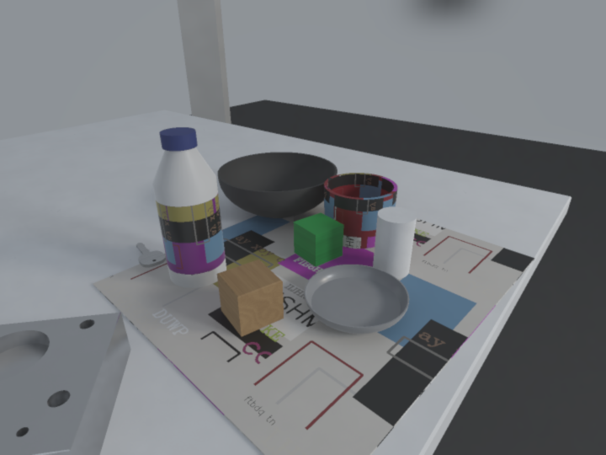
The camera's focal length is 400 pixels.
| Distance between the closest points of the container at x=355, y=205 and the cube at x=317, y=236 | 0.8 centimeters |
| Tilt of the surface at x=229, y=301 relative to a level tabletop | 90° |
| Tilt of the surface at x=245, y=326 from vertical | 1° |
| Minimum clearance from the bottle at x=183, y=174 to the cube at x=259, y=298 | 4.3 centimeters |
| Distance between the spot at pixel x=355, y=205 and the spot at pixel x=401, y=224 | 6.6 centimeters |
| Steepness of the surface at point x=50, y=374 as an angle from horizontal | 0° |
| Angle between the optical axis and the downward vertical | 63° |
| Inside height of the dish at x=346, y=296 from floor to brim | 1.1 centimeters |
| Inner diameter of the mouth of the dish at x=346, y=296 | 8.9 centimeters |
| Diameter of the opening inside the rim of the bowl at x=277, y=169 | 14.8 centimeters |
